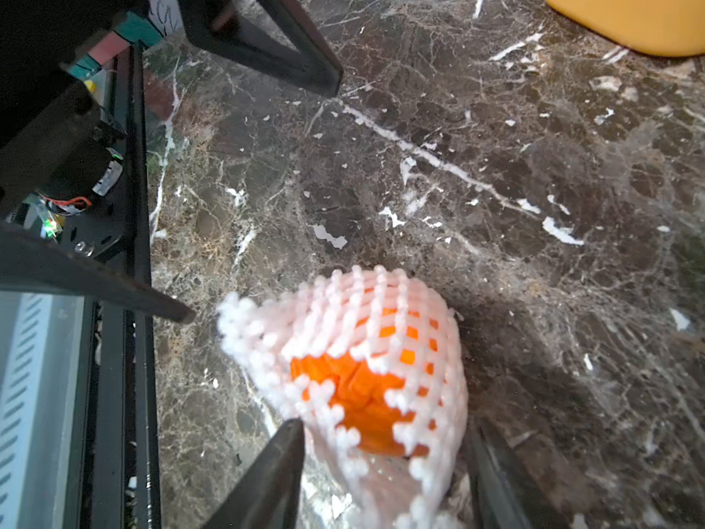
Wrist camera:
To face the yellow tub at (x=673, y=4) head-on, the hand should translate 5.7 in to the right and 4.7 in up.
The z-distance from the camera to the yellow tub is 6.4 in.
